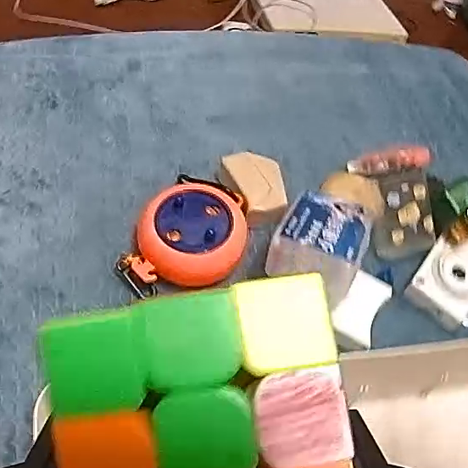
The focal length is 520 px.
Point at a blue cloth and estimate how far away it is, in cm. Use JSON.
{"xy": [30, 187], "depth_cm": 39.6}
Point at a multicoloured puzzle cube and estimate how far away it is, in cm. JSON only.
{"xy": [200, 442], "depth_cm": 8.7}
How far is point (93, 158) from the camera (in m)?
0.415
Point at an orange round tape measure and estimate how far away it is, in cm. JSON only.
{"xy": [191, 228], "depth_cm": 35.1}
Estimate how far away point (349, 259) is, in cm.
31.5
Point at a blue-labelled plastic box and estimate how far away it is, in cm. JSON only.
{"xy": [324, 228], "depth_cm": 33.7}
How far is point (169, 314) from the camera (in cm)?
9.1
